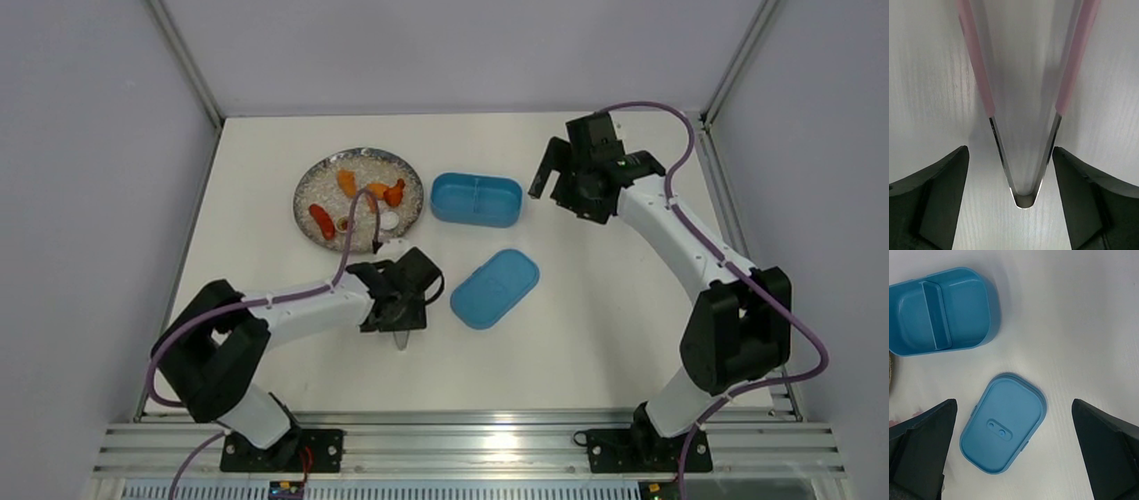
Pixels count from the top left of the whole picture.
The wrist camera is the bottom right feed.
**Question:** Is the lid at pixel (x=1014, y=403) more than 19 centimetres wide, edge to edge?
**Answer:** no

